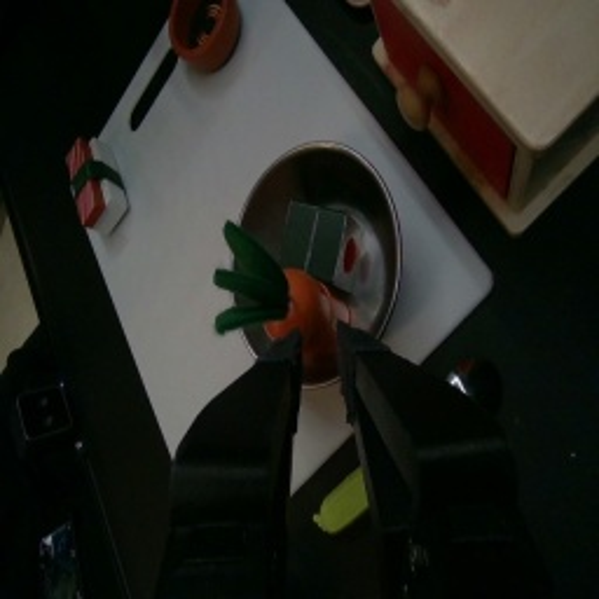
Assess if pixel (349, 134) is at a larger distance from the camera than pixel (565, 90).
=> yep
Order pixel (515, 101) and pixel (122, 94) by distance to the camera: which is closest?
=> pixel (515, 101)
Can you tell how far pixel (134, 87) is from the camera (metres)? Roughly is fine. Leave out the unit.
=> 0.39
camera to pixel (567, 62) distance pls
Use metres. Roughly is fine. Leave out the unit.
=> 0.14
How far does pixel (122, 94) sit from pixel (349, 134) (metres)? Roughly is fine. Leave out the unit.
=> 0.27
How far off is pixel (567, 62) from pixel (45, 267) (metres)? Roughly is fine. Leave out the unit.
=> 0.51
